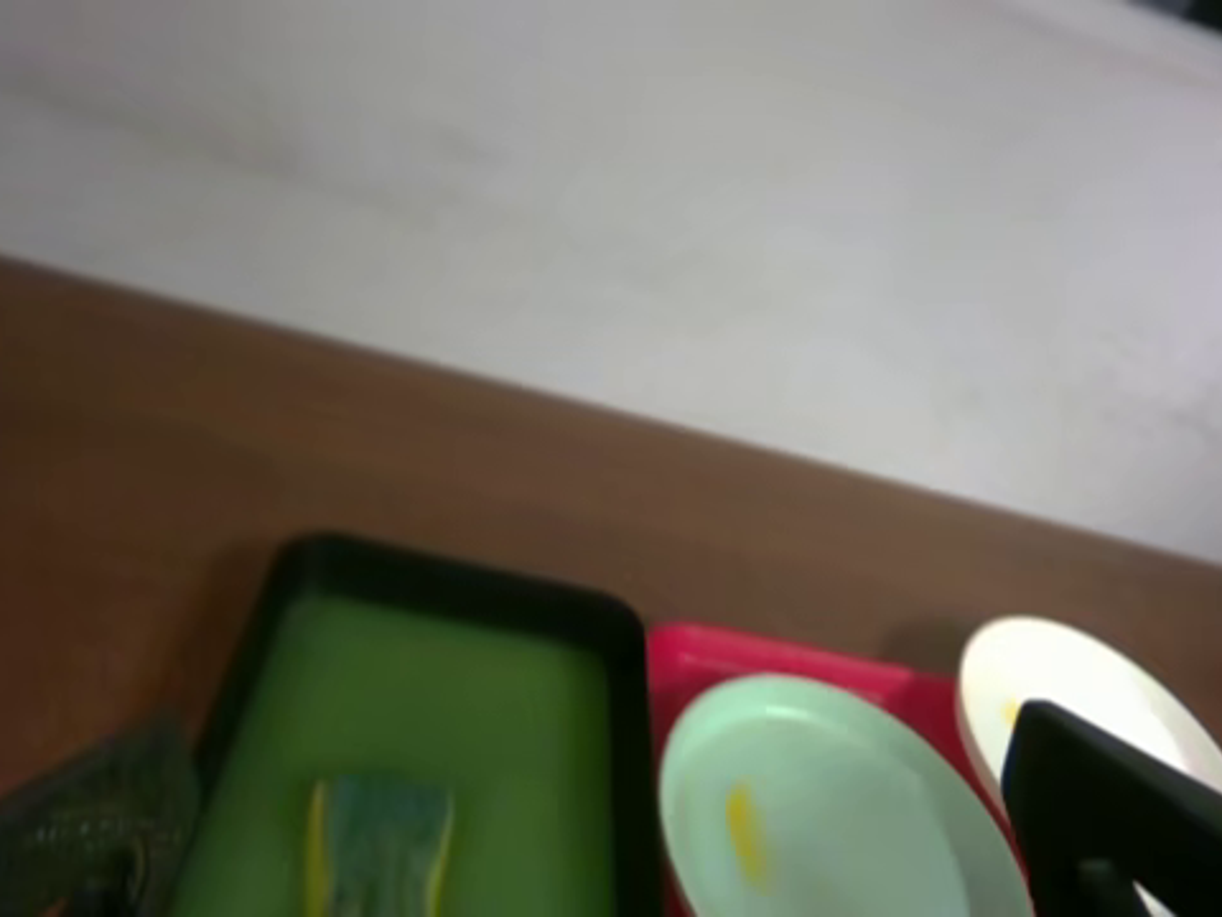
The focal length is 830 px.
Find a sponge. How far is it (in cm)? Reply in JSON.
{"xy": [380, 813], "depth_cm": 31.8}
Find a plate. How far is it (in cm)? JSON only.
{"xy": [826, 824], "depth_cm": 41.3}
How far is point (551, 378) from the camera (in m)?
0.668
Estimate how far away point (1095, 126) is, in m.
0.570
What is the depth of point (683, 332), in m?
0.648
